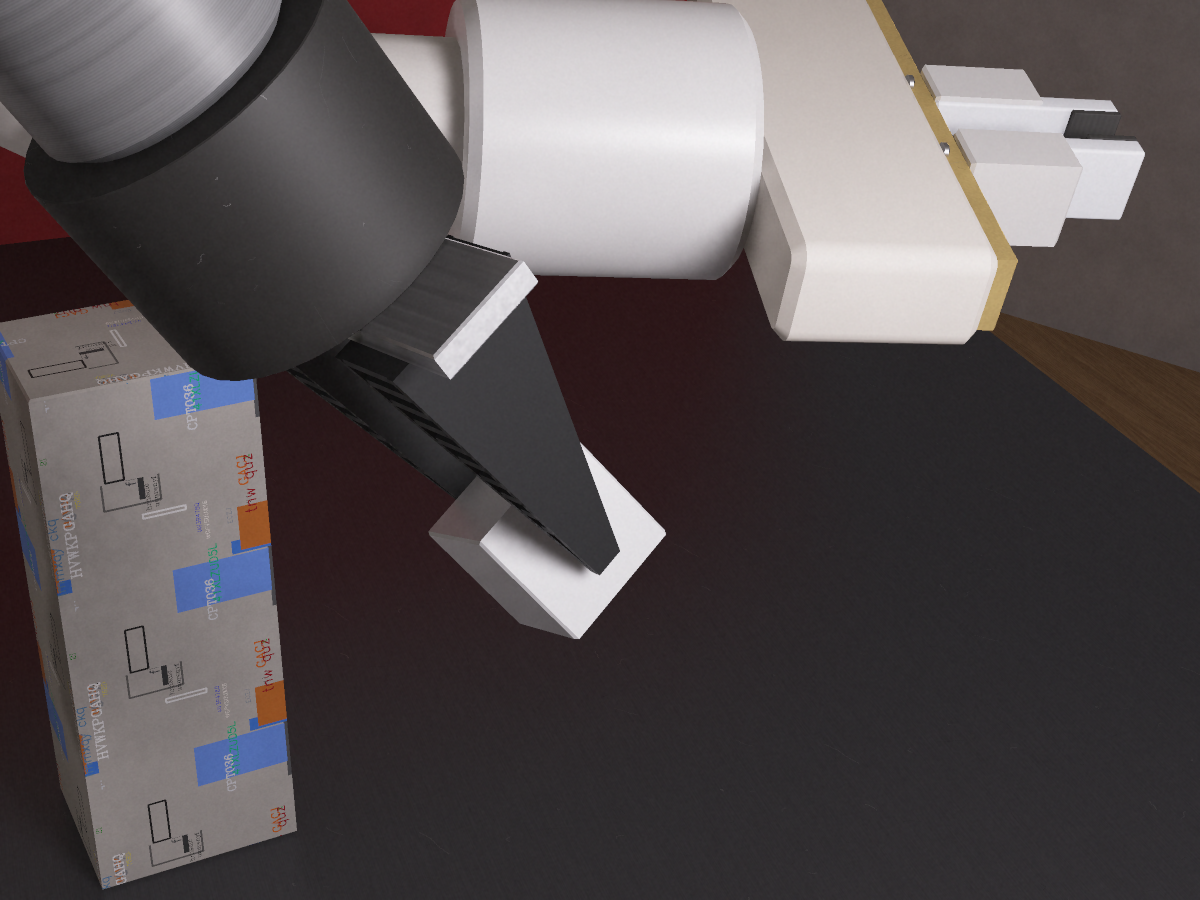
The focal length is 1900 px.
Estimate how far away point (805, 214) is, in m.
0.46
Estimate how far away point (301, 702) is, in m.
0.78
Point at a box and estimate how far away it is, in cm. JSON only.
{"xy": [148, 589], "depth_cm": 63.7}
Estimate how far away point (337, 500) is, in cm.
93.3
